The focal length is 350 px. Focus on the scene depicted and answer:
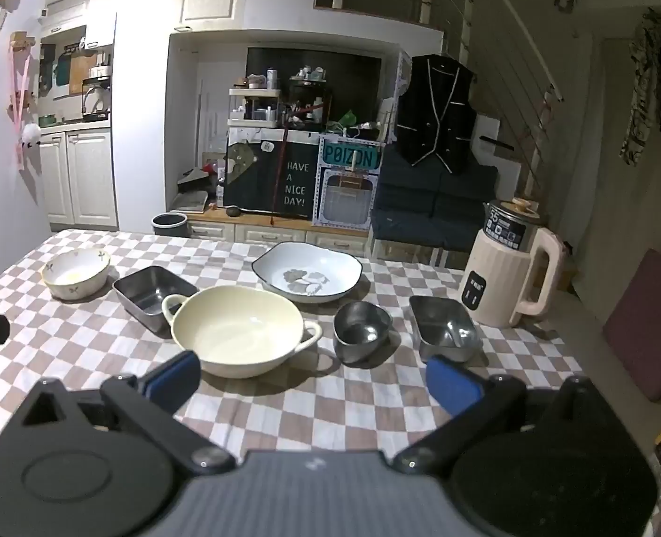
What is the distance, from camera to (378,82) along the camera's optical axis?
230.7 centimetres

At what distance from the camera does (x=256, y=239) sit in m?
2.390

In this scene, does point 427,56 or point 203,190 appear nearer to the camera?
point 427,56

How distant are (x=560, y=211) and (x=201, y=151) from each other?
9.877ft

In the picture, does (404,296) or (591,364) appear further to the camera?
(591,364)

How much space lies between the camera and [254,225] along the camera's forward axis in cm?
233.5

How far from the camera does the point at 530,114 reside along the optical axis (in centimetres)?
200.7

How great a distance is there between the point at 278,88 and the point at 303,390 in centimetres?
212.2

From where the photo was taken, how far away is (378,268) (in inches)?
30.03

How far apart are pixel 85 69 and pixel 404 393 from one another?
10.752 ft

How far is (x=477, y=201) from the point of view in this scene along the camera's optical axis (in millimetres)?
2211

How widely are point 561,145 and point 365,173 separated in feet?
5.361

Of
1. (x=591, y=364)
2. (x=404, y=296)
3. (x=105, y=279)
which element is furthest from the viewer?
(x=591, y=364)

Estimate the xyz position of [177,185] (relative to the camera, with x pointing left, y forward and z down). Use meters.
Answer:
(1.135, 2.381, -0.622)

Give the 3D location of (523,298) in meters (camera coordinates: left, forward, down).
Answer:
(-0.369, 0.595, 0.055)

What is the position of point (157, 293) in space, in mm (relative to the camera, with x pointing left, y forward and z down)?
(313, 577, 44)

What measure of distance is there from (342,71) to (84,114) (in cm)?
205.1

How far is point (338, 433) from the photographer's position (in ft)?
1.243

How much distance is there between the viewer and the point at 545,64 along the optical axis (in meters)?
1.833

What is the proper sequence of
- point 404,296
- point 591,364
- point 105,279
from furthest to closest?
point 591,364 → point 404,296 → point 105,279

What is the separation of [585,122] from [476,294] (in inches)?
105.59

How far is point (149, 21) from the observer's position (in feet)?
5.286
